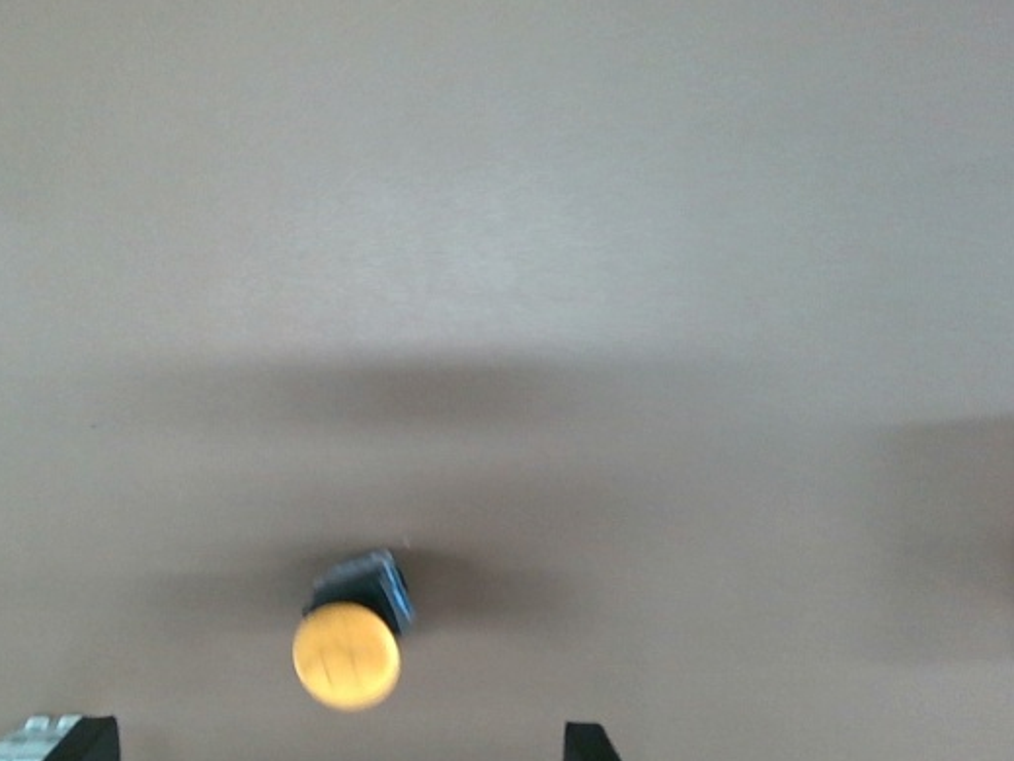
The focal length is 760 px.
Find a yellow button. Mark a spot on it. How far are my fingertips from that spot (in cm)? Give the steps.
Where the fingertips would meet: pixel (349, 742), depth ~ 16.4 cm
Yellow button: pixel (348, 660), depth ~ 27.4 cm
Forward = object depth - fingertip depth = 27.4 - 16.4 = 11.0 cm
Right of the fingertips ~ -0.8 cm
Down from the fingertips ~ 1.0 cm
Distance = sqrt(forward**2 + right**2 + down**2) = sqrt(11.0**2 + (-0.8)**2 + 1.0**2) = 11.1 cm
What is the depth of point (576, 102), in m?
0.305
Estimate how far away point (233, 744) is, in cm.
36.6
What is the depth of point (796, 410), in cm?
32.1
